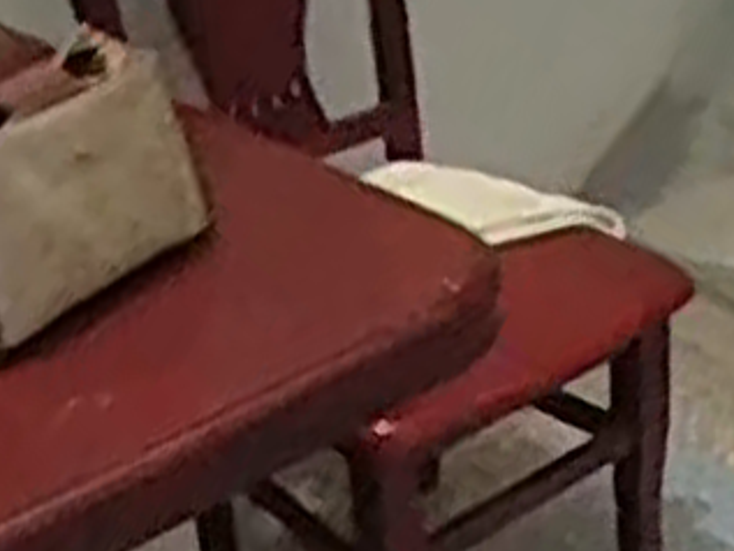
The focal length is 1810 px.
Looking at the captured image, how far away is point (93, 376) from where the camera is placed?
3.861 ft

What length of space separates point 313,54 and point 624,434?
53.2cm

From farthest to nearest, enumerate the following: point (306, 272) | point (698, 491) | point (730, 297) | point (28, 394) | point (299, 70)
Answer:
point (730, 297), point (698, 491), point (299, 70), point (306, 272), point (28, 394)

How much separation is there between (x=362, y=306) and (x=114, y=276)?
0.597ft

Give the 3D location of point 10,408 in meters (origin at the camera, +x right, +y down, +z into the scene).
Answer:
(-0.224, 0.083, 1.167)

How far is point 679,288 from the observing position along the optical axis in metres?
1.761

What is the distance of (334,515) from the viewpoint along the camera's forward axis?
1.987 metres

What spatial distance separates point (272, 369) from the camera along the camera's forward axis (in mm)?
1248

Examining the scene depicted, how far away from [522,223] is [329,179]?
58.1 centimetres

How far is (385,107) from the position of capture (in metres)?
1.972

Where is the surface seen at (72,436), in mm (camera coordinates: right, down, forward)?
(-185, 101, 1167)

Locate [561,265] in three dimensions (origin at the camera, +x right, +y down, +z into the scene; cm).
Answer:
(18.8, -1.0, 174.5)

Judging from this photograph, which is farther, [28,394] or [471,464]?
[471,464]

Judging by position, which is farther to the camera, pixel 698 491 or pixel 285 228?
pixel 698 491

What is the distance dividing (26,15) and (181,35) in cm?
31.8

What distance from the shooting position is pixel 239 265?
4.113 feet

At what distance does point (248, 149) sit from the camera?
1265mm

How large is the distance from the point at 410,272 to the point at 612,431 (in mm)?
761

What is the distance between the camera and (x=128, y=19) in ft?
5.823

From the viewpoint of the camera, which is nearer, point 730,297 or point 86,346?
point 86,346

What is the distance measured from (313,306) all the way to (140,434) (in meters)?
0.173

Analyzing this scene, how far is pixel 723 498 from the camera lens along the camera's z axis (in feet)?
7.026

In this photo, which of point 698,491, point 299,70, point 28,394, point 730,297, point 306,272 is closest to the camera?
point 28,394
